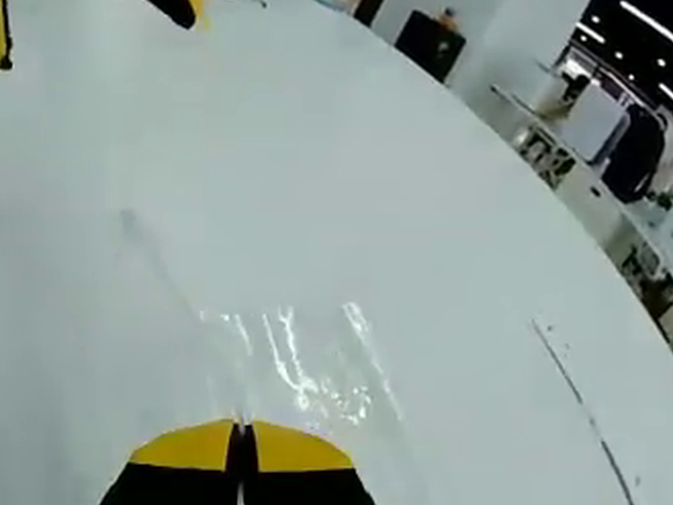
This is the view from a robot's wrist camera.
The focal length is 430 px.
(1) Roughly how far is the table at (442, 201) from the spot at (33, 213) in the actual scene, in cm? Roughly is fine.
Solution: 50 cm.
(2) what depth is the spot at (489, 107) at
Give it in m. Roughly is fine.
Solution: 2.67 m.
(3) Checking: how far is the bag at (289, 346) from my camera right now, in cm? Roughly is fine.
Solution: 28 cm.
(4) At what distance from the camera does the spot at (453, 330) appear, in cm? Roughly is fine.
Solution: 39 cm.
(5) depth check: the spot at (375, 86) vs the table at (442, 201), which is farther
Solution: The spot at (375, 86).
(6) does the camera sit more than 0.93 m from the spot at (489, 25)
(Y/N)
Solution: Y.
